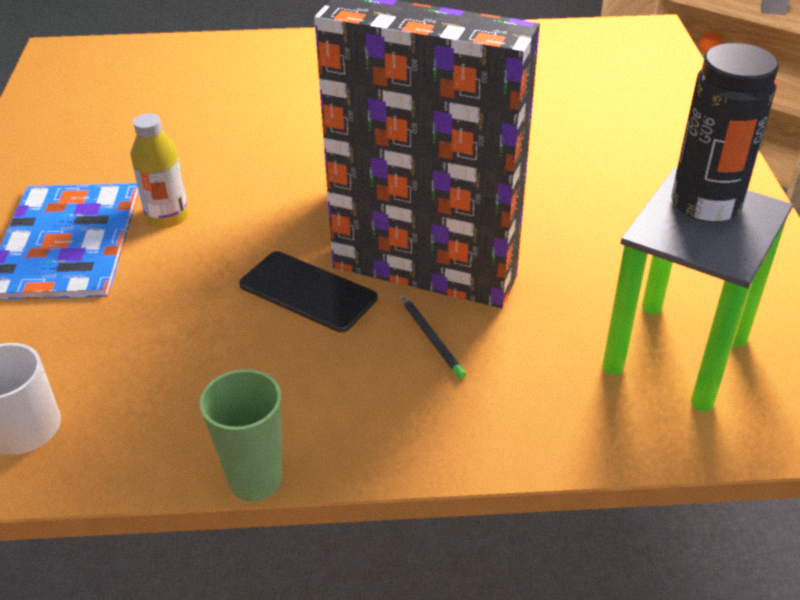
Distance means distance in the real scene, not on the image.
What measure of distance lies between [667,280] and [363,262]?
329 millimetres

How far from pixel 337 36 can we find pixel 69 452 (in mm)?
464

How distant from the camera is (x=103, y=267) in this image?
1089 millimetres

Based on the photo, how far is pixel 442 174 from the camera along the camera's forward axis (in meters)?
0.96

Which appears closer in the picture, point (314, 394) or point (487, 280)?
point (314, 394)

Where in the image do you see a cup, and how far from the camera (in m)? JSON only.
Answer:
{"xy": [248, 444], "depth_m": 0.796}

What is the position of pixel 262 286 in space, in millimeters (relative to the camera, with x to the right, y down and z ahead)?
(-152, -15, 1066)

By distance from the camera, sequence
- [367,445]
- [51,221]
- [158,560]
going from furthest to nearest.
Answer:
[158,560]
[51,221]
[367,445]

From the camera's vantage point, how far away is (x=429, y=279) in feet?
3.47

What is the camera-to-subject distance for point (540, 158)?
1.26 m

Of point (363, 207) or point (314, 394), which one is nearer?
point (314, 394)

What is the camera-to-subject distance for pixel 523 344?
1.00 m

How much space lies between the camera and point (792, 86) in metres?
2.57

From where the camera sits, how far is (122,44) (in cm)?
151.5

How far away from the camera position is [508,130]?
2.949 ft

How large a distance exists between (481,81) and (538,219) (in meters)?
0.32

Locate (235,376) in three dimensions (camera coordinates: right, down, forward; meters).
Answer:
(-0.141, 0.066, 0.829)

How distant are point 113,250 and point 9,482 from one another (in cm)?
32.4

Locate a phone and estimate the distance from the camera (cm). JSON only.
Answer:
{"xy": [309, 291], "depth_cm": 105.8}
